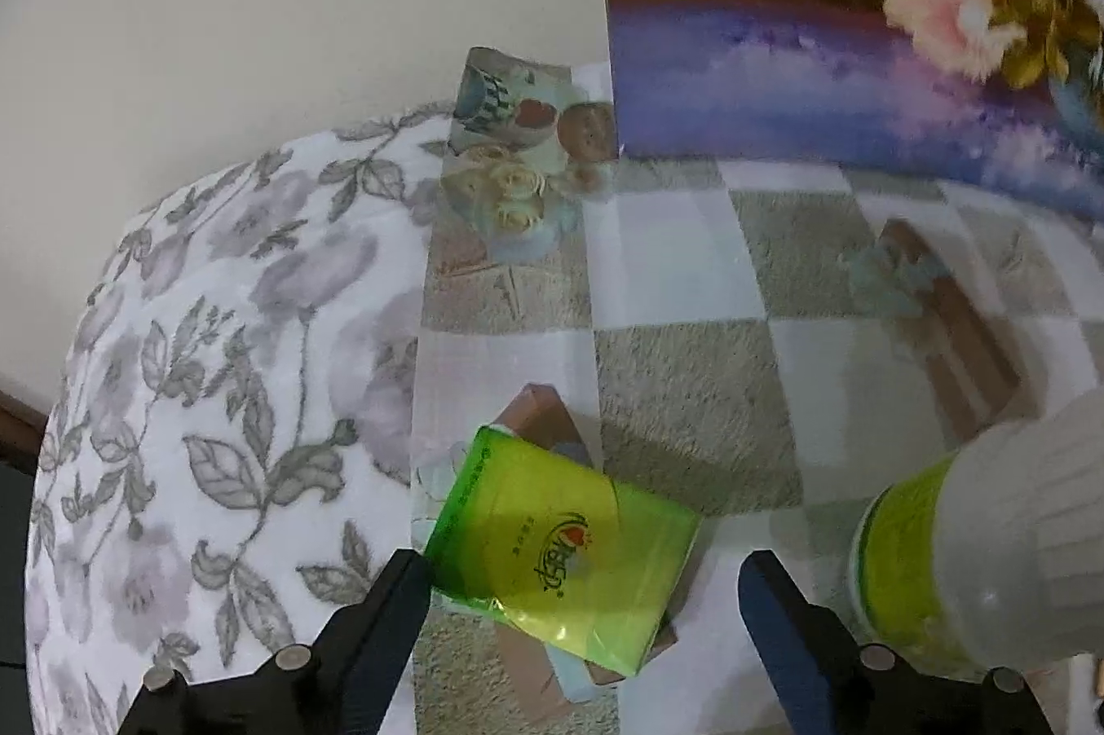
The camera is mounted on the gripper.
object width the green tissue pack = 59 mm
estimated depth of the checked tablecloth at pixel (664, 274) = 173 mm
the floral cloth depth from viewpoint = 175 mm
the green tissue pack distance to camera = 115 mm
